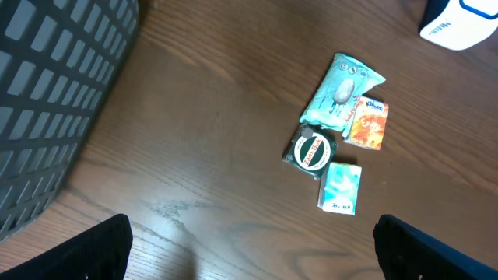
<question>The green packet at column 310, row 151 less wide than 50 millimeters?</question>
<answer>No.</answer>
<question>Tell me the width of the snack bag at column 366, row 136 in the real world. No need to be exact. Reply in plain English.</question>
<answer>To grasp the snack bag at column 366, row 136, the gripper must open about 51 millimeters.</answer>
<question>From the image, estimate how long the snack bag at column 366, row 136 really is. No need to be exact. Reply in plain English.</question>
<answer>The length of the snack bag at column 366, row 136 is about 73 millimeters.</answer>
